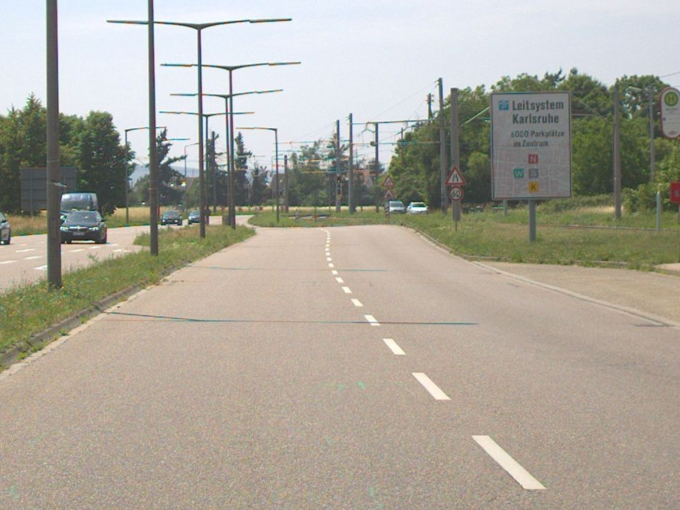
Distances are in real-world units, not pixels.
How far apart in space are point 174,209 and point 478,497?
4942cm

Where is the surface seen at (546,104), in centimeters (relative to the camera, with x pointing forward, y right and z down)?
(6745, 619, -450)

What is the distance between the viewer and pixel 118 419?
16.4 meters

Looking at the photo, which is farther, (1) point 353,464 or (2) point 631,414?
(2) point 631,414

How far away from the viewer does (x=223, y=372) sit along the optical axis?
70.0ft

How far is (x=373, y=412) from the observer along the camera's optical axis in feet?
56.5

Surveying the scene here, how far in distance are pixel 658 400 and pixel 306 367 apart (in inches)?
175

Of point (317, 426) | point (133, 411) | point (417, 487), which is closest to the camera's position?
point (417, 487)

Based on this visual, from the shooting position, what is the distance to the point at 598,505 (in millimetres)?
11750

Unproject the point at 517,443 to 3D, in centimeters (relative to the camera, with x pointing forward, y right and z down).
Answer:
(1509, 119, 125)

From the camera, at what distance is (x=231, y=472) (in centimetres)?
1308

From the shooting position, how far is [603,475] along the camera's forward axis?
43.5 feet

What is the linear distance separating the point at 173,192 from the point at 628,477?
4849cm

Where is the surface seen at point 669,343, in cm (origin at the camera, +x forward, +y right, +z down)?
(2723, 396, 106)

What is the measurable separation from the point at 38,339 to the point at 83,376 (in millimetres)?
3665

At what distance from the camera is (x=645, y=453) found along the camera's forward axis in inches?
571

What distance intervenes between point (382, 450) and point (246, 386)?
5.36 meters

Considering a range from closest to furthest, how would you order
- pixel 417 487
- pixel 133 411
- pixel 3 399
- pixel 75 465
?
1. pixel 417 487
2. pixel 75 465
3. pixel 133 411
4. pixel 3 399

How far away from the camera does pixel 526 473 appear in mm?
13198

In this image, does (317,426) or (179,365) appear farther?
(179,365)

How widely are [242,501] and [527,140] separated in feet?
185

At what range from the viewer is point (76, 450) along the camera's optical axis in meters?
14.2

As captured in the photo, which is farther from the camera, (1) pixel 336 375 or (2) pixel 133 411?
(1) pixel 336 375
